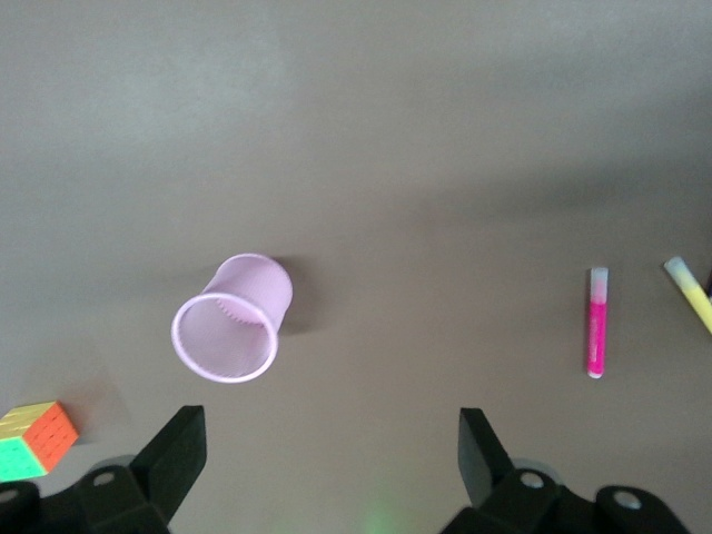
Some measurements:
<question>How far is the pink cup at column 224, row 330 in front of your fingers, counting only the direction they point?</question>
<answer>27.5 centimetres</answer>
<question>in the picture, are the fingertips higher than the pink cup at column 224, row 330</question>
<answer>no</answer>
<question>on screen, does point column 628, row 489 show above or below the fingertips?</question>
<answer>below</answer>
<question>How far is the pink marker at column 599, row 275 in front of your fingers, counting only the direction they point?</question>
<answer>27.7 centimetres</answer>
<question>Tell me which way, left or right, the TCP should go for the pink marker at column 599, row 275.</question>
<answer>right</answer>
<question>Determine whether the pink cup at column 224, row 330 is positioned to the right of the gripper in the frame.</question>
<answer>no</answer>
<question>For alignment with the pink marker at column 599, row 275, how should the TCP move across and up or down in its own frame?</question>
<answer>25.4 centimetres to the right; 3.5 centimetres up</answer>
